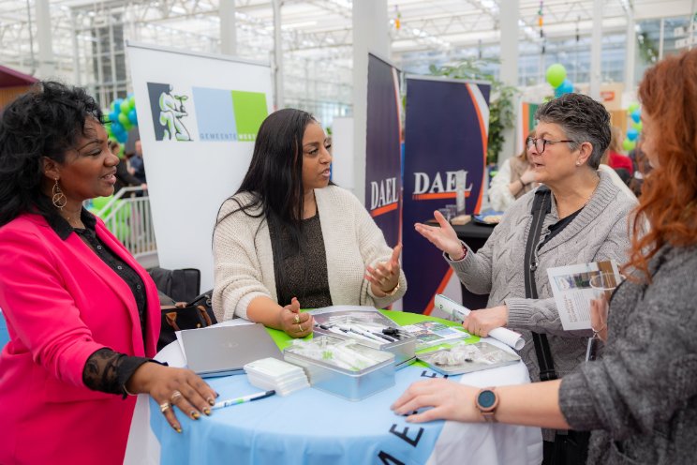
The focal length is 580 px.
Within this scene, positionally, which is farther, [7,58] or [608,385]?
[7,58]

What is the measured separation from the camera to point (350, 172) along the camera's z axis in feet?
26.8

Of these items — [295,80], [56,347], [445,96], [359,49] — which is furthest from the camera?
[295,80]

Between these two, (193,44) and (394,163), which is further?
(193,44)

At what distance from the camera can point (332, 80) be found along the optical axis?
27922 millimetres

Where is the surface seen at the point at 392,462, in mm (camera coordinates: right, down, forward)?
(87, 449, 1137)

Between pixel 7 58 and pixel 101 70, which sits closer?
pixel 101 70

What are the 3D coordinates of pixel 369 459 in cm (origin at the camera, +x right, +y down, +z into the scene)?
(4, 44, 112)

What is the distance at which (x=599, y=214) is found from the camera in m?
1.94

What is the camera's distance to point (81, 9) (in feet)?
50.1

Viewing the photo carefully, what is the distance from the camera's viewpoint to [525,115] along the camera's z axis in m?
6.43

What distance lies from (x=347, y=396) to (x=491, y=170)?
8.13 meters

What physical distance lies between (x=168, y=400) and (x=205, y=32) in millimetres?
21185

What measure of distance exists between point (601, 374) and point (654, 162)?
0.40m

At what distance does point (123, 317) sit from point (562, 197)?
1529 millimetres

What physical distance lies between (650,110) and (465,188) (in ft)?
10.6

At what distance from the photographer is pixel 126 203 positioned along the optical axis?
6.47 m

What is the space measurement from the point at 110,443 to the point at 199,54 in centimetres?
242

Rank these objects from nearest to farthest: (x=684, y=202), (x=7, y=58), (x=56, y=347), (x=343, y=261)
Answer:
(x=684, y=202) < (x=56, y=347) < (x=343, y=261) < (x=7, y=58)

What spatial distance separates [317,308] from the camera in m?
2.12

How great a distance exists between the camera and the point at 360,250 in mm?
2338

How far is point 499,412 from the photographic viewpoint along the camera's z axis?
1160 mm

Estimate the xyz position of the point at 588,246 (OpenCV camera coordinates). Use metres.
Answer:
(0.78, 0.04, 1.89)
